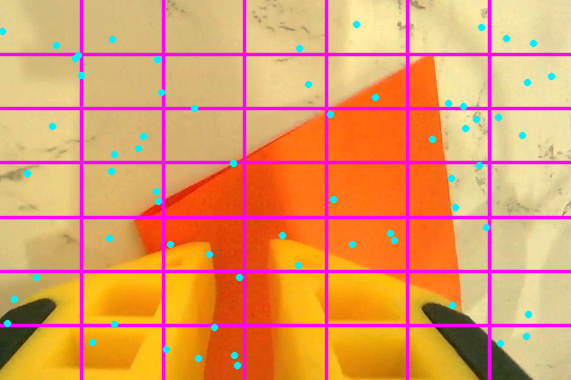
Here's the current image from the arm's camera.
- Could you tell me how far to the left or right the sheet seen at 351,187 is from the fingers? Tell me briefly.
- Approximately 30 mm to the right.
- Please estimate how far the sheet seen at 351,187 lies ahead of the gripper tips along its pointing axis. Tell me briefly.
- 22 mm forward.
